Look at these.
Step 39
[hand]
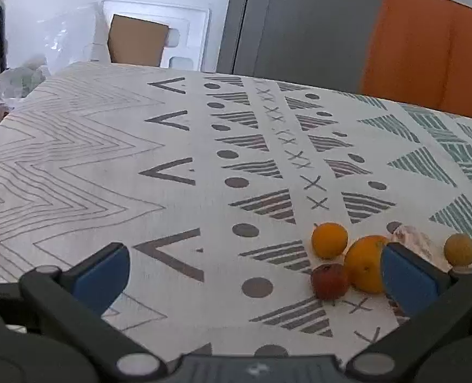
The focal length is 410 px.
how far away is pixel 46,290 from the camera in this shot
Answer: 8.6 cm.
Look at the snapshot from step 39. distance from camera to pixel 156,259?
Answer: 24.4 cm.
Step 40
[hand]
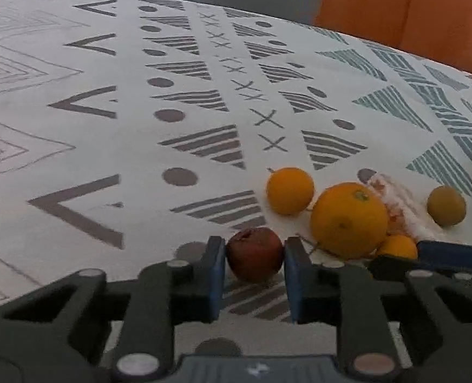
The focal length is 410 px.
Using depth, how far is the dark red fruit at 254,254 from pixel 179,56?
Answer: 21.6 cm.
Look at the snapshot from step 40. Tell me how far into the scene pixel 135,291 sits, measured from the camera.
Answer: 8.9 cm.
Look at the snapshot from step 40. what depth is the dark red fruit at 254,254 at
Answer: 14.5 cm.
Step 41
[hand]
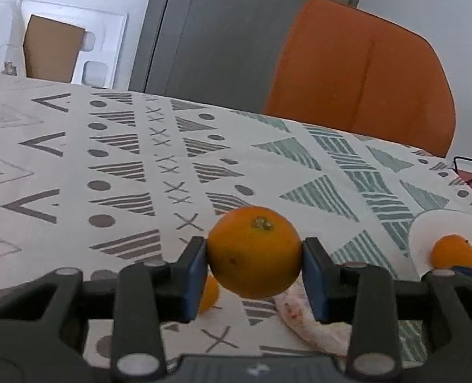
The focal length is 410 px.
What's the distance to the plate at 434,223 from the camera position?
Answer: 35.5 cm.
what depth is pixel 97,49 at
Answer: 151.1 cm.
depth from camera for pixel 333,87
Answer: 76.6 cm.
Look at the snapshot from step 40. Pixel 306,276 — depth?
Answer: 11.0 cm.
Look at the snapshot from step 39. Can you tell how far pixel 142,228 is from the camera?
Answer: 26.2 cm.
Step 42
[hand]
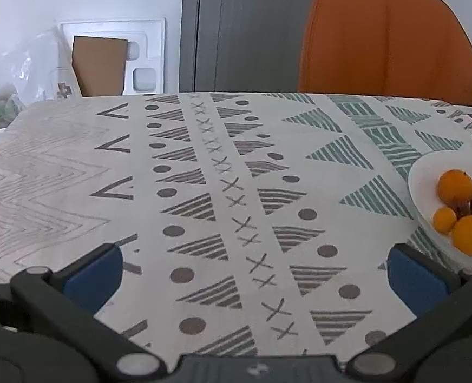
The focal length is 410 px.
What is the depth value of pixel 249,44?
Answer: 173.3 cm.
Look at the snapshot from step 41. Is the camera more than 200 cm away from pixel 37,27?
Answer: No.
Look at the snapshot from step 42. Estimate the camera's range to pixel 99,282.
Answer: 12.1 cm.
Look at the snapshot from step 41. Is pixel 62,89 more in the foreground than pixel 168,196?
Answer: No.
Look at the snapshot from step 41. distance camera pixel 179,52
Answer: 161.6 cm.
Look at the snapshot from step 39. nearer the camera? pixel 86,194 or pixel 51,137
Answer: Pixel 86,194.
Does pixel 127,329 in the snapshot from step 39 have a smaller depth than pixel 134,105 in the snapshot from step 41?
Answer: Yes.
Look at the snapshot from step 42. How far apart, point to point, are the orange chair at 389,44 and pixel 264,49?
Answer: 98.4 cm.
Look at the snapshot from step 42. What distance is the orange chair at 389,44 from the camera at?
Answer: 84.7 cm.
